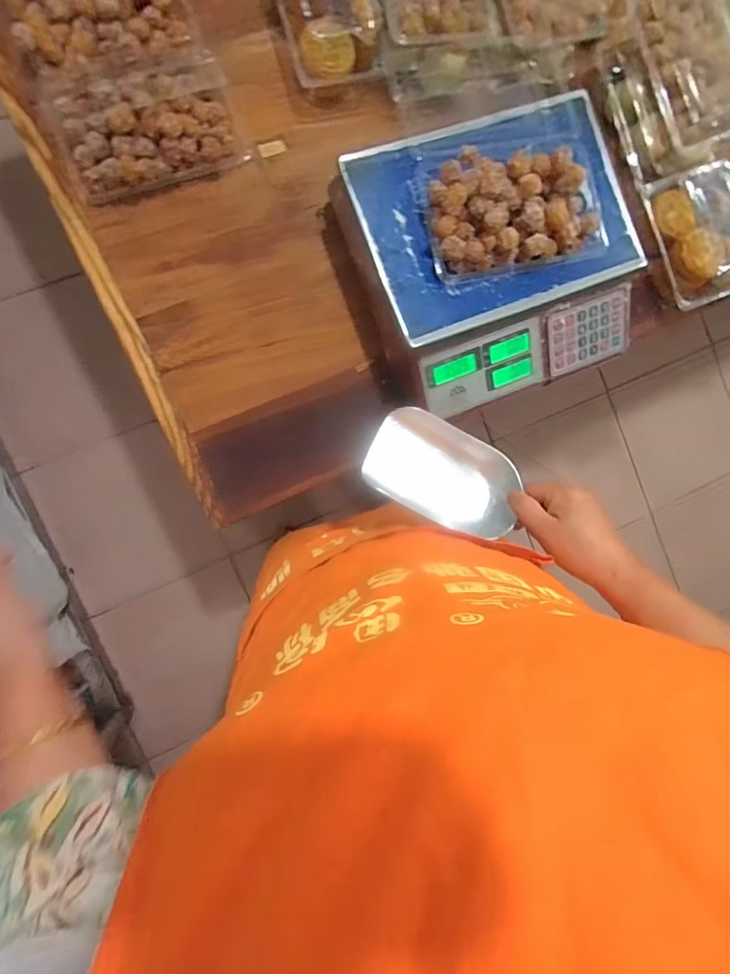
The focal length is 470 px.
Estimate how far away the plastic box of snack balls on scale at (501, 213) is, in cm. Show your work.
Edge pixels: (425, 214), (597, 214)
Actual size ≈ 19.4 cm
Size in the image = 597 - 425 = 172 px
Distance = focal length × actual size / size in the image = 470 × 19.4 / 172 = 53.0 cm
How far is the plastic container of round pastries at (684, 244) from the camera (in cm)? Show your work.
Edge pixels: (685, 171), (684, 311)
Actual size ≈ 19.8 cm
Size in the image = √((685 - 684)² + (311 - 171)²) = 140 px
Distance = focal length × actual size / size in the image = 470 × 19.8 / 140 = 66.5 cm
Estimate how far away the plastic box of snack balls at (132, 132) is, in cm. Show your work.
Edge pixels: (58, 149), (227, 98)
Actual size ≈ 21.1 cm
Size in the image = √((227 - 58)² + (149 - 98)²) = 177 px
Distance = focal length × actual size / size in the image = 470 × 21.1 / 177 = 56.0 cm
